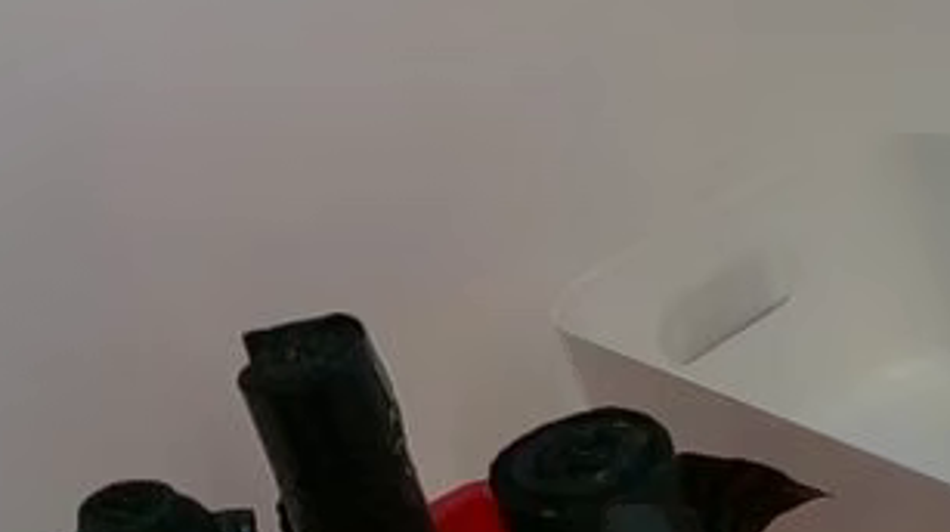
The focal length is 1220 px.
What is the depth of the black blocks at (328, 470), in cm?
38.6
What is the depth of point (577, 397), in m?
0.584
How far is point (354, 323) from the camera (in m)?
0.389
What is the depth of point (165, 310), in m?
0.483
